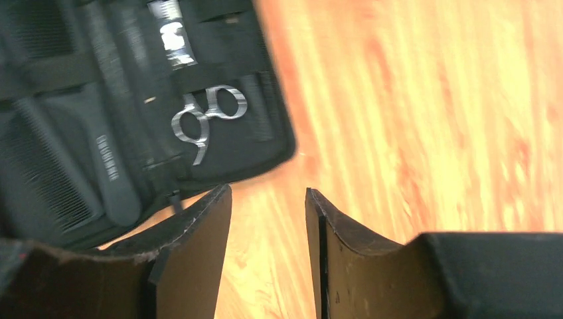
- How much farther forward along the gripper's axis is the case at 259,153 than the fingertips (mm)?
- Measured along the approach axis, the fingertips are short of the case at 259,153 by 73 millimeters.
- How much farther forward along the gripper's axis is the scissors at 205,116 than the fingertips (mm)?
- Measured along the approach axis, the fingertips are short of the scissors at 205,116 by 82 millimeters.
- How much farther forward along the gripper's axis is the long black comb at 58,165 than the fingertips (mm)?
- Measured along the approach axis, the fingertips are short of the long black comb at 58,165 by 27 millimeters.
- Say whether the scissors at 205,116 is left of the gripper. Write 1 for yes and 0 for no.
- 1
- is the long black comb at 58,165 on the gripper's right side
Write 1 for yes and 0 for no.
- 0
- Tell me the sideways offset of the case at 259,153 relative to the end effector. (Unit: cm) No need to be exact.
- To line the gripper up with the case at 259,153, it needs to move 1 centimeter to the left.
